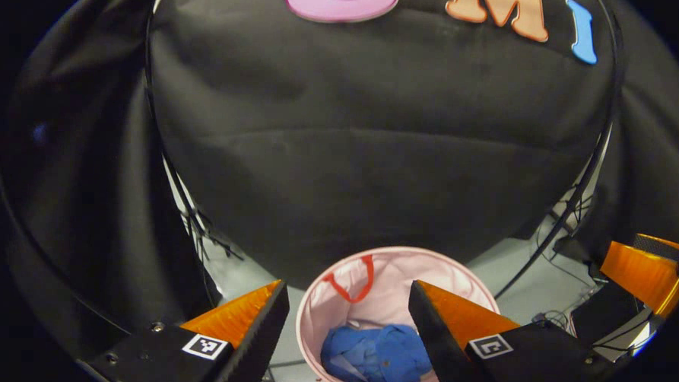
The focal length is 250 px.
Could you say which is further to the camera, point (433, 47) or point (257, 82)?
point (257, 82)

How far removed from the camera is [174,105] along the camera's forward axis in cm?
49.1

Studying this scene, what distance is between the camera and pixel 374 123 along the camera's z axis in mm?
537

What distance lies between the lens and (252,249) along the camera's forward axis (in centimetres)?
77.9

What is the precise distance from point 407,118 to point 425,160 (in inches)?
5.14

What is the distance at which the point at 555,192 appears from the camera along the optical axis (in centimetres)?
63.9

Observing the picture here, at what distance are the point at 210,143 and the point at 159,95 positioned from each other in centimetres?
22.7

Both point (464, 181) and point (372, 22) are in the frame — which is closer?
point (372, 22)

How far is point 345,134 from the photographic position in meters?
0.552

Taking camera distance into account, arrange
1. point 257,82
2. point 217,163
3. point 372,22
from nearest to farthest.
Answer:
point 372,22 < point 257,82 < point 217,163

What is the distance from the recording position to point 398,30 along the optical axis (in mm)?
411

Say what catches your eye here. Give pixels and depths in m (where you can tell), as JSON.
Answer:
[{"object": "pale floor", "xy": [512, 265], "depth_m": 0.896}, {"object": "blue clothes", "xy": [376, 357]}, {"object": "square black-and-white marker tag", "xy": [204, 346]}, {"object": "laundry hamper", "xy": [396, 276]}]

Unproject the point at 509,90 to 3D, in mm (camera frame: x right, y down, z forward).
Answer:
(424, -286, 453)

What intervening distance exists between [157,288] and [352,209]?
0.579 metres

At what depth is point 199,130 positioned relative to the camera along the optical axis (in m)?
0.534

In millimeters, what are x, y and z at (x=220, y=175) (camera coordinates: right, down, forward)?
(-325, -47, 605)

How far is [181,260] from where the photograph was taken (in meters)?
0.500

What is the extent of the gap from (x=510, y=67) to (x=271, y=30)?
0.583 m
